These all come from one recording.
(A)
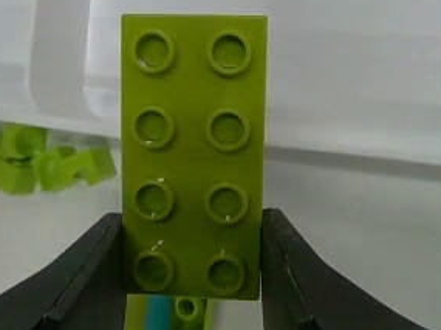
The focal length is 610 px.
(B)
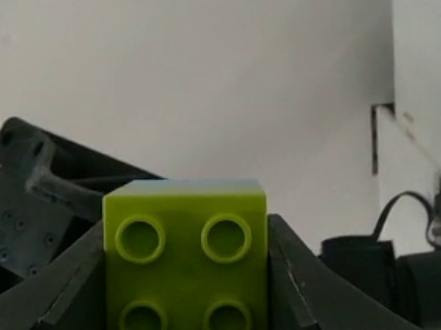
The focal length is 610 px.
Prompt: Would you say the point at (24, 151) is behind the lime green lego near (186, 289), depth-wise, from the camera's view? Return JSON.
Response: {"result": true}

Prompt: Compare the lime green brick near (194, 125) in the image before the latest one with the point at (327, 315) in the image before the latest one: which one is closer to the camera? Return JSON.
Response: {"result": "point at (327, 315) in the image before the latest one"}

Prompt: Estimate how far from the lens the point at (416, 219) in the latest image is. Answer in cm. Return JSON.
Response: {"result_cm": 62.8}

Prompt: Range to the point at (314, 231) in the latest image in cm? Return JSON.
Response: {"result_cm": 80.4}

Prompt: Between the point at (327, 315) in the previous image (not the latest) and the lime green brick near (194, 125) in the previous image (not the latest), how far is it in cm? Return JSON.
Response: {"result_cm": 5.9}

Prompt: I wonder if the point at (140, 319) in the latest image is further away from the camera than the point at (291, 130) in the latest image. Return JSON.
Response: {"result": false}

